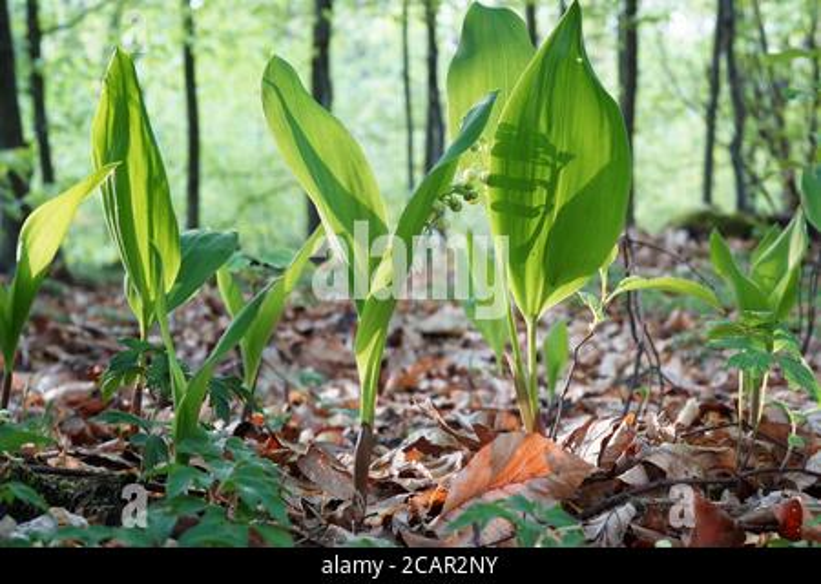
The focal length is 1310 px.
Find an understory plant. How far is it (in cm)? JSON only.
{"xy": [358, 210], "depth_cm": 59.7}
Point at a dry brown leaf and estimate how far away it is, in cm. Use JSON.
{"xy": [519, 471], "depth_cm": 59.3}
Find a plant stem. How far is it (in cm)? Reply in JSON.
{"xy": [519, 375], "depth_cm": 65.8}
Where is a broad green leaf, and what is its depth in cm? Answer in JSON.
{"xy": [387, 269], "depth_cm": 57.0}
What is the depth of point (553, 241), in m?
0.617
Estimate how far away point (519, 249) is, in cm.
62.1
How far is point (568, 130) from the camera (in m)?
0.595
